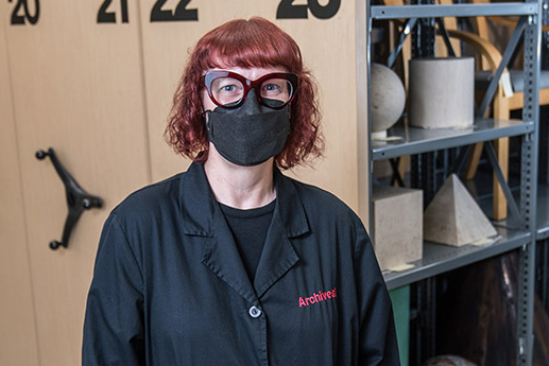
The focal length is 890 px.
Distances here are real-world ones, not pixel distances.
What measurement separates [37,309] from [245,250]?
242 cm

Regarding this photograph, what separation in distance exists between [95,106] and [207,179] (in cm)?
173

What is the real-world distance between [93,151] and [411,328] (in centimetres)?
142

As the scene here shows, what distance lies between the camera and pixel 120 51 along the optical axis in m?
3.04

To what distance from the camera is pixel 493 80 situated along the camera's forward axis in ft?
9.77

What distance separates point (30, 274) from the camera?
3757mm

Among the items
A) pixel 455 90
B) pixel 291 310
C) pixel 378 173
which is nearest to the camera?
pixel 291 310

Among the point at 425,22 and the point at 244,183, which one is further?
the point at 425,22

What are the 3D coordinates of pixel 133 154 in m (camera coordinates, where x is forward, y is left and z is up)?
(3.07, 0.49, 0.10)

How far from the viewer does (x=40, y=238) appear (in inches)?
143

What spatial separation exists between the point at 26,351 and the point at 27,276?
365 mm

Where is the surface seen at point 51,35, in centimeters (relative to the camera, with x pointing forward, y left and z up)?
(336, 83, 55)

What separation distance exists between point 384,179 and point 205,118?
2.23m

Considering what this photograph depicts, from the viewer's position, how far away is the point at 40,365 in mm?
3798

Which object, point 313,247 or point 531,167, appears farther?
point 531,167

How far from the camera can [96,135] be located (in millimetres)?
3229

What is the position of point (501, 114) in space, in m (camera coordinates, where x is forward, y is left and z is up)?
(3.03, -0.78, 0.24)

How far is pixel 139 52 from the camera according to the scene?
296cm

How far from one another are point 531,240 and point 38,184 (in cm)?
193

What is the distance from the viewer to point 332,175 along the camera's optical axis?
7.97 ft

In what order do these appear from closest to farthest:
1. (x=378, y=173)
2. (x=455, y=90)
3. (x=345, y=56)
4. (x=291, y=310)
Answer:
(x=291, y=310) → (x=345, y=56) → (x=455, y=90) → (x=378, y=173)

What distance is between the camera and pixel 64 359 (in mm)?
3601

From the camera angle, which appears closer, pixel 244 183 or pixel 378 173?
pixel 244 183
